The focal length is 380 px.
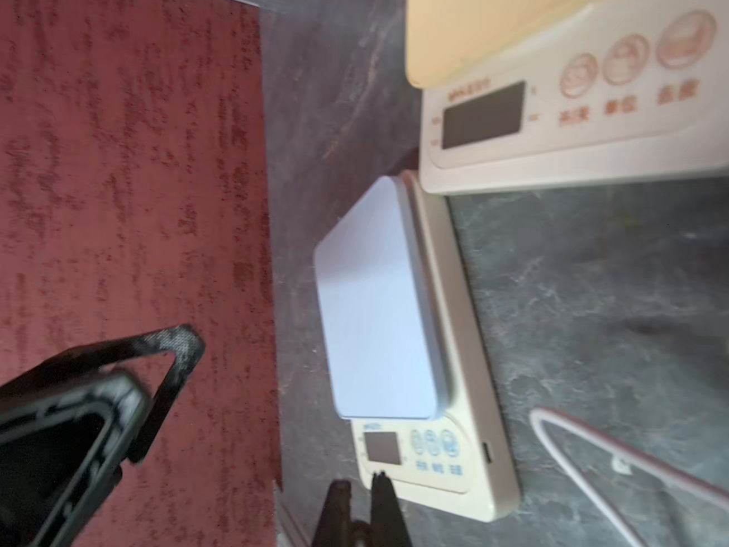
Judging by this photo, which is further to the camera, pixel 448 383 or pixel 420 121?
pixel 420 121

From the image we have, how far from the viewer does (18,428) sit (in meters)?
0.122

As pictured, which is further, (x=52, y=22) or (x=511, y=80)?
(x=52, y=22)

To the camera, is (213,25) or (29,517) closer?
(29,517)

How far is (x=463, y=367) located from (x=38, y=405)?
6.82 inches

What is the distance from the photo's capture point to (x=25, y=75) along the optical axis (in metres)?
0.460

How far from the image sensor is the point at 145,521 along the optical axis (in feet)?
1.605

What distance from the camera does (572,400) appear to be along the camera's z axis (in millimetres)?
156

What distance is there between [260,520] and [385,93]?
587mm

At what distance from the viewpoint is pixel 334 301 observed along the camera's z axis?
277mm

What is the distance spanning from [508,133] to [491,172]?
0.016 meters

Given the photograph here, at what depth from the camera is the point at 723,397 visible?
4.53 inches

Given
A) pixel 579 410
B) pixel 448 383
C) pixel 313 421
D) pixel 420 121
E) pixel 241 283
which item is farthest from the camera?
pixel 241 283

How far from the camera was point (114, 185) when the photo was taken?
49.9cm

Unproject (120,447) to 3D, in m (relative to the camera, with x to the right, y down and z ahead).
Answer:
(-0.087, 0.058, 0.129)

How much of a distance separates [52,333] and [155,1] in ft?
1.474

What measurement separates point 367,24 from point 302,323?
0.930 feet

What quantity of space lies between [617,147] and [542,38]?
0.050m

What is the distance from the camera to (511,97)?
155 millimetres

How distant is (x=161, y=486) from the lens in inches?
19.77

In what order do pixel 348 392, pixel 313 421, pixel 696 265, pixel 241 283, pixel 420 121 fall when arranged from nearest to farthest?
1. pixel 696 265
2. pixel 420 121
3. pixel 348 392
4. pixel 313 421
5. pixel 241 283

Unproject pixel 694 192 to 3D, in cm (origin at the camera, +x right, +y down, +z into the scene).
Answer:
(10.3, -2.3, 12.2)

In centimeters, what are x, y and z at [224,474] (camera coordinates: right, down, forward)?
(-21.0, 28.1, 54.4)
